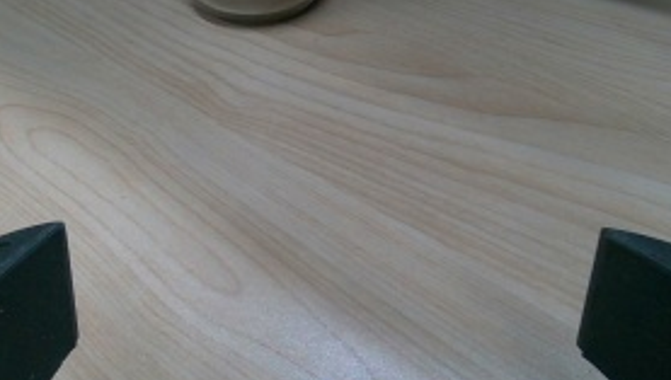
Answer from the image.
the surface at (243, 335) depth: 0.166 m.
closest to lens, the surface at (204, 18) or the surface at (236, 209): The surface at (236, 209).
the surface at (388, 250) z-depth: 0.193 m.
